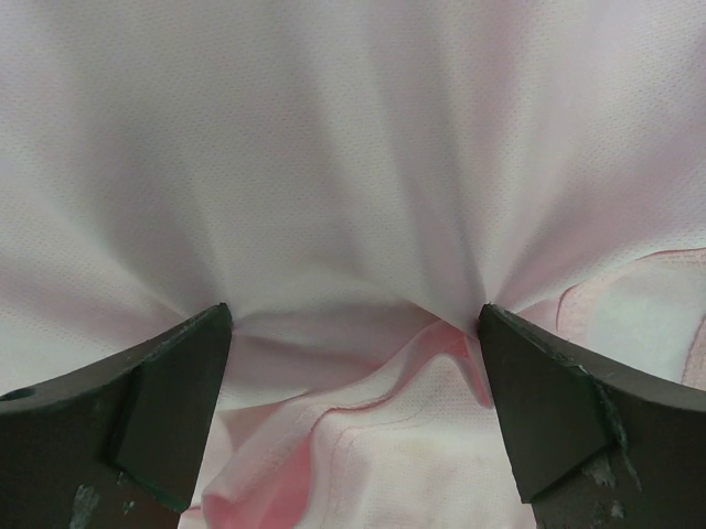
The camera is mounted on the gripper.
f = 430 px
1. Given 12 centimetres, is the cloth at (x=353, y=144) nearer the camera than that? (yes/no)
no
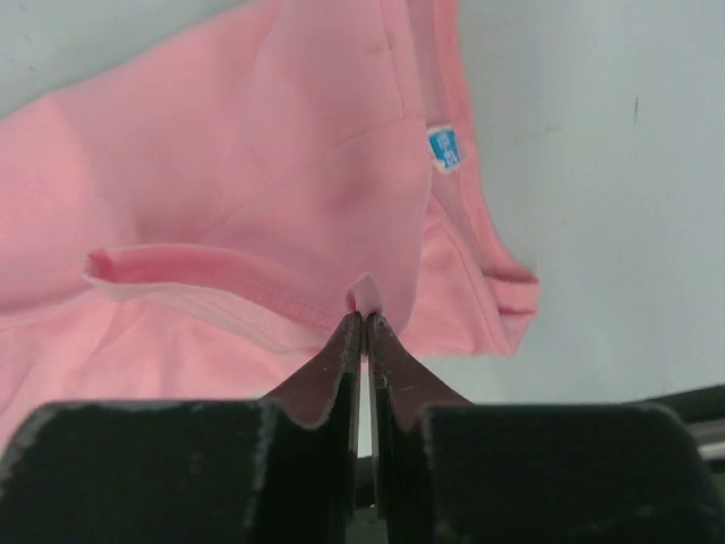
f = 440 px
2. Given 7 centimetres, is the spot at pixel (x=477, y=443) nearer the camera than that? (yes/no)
yes
